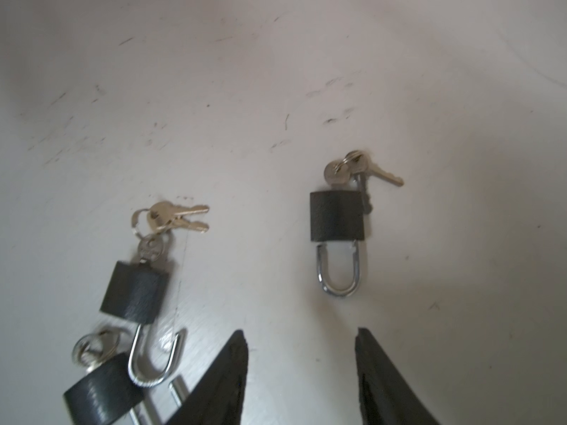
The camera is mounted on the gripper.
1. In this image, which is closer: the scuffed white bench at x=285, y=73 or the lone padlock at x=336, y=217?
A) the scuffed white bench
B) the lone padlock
B) the lone padlock
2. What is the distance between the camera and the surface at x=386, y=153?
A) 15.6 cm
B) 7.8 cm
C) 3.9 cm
A) 15.6 cm
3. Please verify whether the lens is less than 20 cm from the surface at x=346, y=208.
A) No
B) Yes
B) Yes
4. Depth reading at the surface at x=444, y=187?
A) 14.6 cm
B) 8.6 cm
A) 14.6 cm
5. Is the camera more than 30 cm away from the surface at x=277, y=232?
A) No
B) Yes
A) No
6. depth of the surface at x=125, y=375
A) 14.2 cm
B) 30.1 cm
A) 14.2 cm
